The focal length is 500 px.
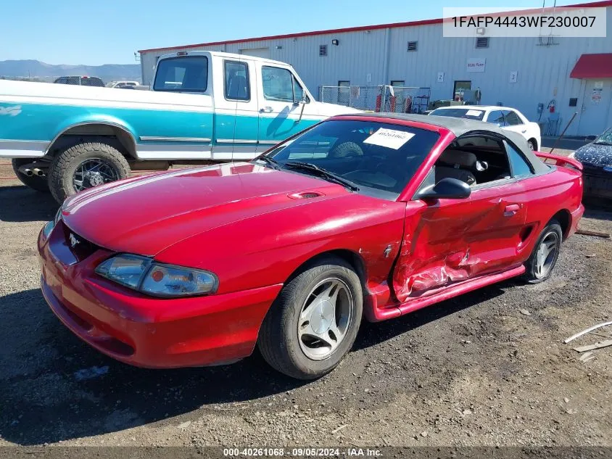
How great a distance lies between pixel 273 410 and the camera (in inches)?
104

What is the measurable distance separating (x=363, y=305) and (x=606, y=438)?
1455 mm

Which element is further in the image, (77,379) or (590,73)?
(590,73)

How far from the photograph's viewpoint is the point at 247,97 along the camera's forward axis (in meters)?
7.26

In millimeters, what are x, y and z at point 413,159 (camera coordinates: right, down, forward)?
(753, -491, 3462)

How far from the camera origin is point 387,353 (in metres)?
3.30

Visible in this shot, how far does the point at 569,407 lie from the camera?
2.85 m

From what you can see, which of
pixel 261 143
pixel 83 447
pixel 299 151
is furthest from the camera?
pixel 261 143

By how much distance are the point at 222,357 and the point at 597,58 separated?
24.7 meters

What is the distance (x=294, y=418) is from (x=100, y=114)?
15.7ft

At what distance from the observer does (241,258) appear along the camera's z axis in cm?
246

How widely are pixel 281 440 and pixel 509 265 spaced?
104 inches

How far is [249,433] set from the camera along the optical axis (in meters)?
2.46

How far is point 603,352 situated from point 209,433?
282 centimetres

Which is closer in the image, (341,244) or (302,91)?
(341,244)

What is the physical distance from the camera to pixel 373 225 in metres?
2.96

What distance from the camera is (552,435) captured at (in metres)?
2.60

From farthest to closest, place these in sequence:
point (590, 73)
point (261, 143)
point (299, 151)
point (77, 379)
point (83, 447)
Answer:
point (590, 73), point (261, 143), point (299, 151), point (77, 379), point (83, 447)

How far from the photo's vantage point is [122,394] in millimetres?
2694

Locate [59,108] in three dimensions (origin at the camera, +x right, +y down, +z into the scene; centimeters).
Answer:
(-283, -139, 567)

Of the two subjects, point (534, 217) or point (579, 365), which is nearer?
point (579, 365)

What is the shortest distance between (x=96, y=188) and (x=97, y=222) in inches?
32.3

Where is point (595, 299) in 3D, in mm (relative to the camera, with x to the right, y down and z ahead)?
(2624, 630, 4486)
